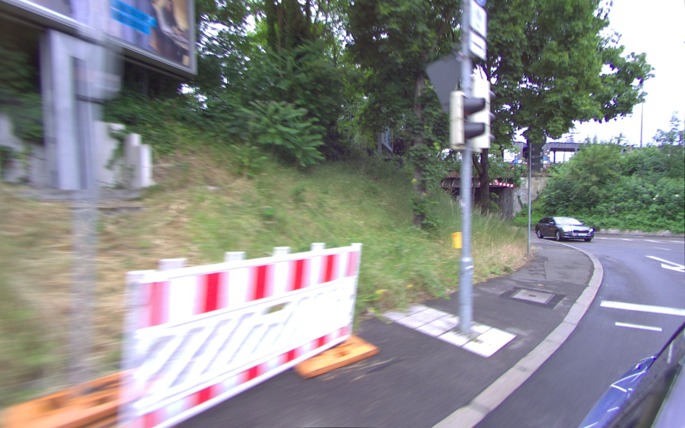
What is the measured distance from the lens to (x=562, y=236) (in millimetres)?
21015

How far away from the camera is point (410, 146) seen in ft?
29.4

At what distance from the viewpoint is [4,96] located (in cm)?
572

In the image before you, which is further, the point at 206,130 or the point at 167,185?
the point at 206,130

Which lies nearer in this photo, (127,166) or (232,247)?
(232,247)

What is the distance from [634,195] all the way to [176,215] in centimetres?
3445

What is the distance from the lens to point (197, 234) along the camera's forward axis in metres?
5.36

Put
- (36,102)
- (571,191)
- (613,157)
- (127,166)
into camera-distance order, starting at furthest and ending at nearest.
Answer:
(571,191)
(613,157)
(127,166)
(36,102)

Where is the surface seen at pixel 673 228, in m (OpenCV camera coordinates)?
(23.00, 1.23, 24.28)

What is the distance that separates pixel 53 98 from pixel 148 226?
2.62m

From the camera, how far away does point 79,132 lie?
5.88 metres

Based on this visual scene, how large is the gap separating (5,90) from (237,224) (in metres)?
4.30

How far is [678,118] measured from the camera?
90.9 ft

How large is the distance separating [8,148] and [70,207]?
5.69ft

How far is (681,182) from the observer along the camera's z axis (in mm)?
25109

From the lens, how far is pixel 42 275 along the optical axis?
143 inches

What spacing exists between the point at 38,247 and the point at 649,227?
110 feet

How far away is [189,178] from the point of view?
724 centimetres

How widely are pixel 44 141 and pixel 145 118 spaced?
6.42 feet

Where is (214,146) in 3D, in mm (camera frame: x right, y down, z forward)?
(-2901, -1422, 8304)

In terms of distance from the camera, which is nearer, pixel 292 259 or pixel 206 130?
pixel 292 259

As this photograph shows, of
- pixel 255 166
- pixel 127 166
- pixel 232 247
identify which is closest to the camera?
pixel 232 247

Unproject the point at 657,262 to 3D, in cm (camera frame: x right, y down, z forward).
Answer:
(981, 155, 1087)
